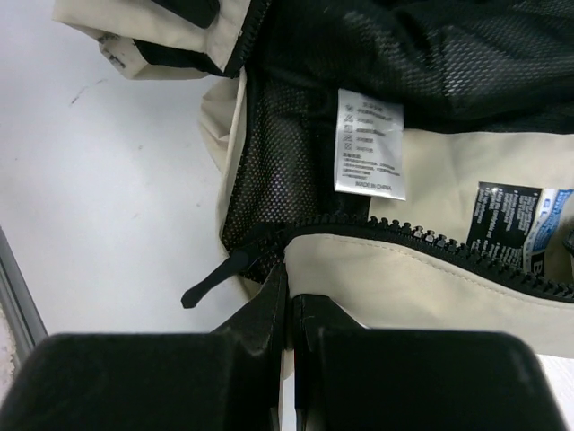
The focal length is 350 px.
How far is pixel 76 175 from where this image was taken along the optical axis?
0.32 metres

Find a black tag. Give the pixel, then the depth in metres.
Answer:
(502, 215), 0.192 metres

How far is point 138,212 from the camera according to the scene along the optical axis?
1.017 feet

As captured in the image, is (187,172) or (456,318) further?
(187,172)

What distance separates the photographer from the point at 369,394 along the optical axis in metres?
0.03

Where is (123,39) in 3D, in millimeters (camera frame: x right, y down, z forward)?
(-67, -73, 143)

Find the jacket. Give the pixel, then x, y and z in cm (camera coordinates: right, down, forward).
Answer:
(404,278), at (3.9, 2.0, 11.6)

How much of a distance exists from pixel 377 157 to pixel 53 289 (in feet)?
0.94

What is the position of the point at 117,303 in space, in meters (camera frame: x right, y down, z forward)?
(-0.142, 0.071, 0.290)

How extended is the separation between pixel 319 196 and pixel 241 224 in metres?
0.04

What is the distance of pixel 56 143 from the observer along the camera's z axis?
0.34 m

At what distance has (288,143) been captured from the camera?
0.18 meters

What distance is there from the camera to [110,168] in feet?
1.06

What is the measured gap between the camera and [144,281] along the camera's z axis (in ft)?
0.96

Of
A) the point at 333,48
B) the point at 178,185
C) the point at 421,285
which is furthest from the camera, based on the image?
the point at 178,185

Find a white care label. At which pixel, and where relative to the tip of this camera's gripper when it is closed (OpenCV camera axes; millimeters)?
(369, 144), offset (45, -63, 36)

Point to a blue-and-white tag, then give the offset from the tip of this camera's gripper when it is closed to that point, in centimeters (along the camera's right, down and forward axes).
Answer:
(543, 229), offset (14.4, -1.7, 4.2)

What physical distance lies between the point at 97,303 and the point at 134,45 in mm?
225

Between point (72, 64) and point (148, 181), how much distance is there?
6.34 inches

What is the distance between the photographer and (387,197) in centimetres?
18.4

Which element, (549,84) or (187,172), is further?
(187,172)
